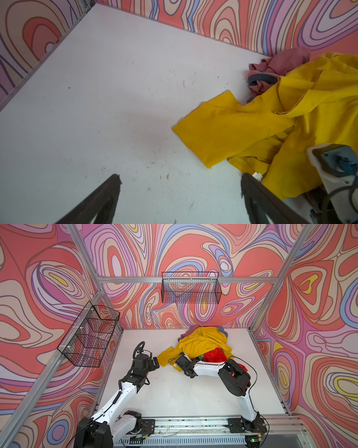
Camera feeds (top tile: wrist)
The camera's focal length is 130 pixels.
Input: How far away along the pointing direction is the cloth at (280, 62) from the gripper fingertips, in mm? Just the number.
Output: 319
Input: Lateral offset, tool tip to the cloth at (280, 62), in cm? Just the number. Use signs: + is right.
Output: +30
